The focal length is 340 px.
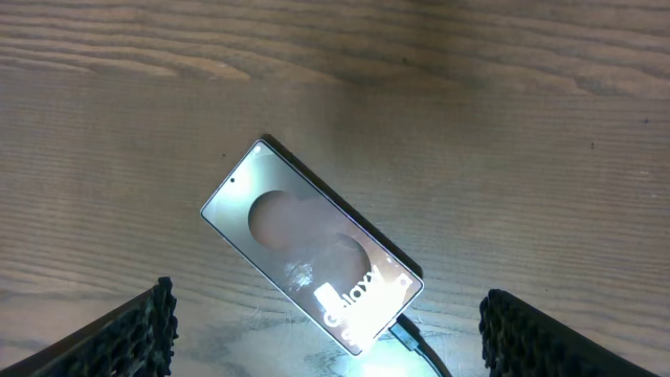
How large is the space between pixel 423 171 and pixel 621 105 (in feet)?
0.474

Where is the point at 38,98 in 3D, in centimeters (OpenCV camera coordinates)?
(-25.3, -7.6, 28.4)

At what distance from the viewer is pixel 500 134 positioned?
245mm

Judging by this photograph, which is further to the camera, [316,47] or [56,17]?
[56,17]

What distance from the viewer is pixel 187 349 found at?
0.889 ft

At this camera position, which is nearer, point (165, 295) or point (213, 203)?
point (165, 295)

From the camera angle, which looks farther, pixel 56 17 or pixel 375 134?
pixel 56 17

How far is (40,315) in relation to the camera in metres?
0.284

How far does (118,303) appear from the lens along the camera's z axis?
27.7 cm

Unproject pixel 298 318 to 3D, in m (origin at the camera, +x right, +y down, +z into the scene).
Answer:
(-0.030, 0.100, 0.261)

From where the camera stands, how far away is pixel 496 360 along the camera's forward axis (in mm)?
88

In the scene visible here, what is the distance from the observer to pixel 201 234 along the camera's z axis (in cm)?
26.9

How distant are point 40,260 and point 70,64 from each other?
167 mm

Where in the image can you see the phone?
[309, 246]

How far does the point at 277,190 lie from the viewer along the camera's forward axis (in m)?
0.252

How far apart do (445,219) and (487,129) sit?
0.072m

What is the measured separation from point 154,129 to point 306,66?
133 millimetres

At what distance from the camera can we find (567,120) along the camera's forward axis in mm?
240
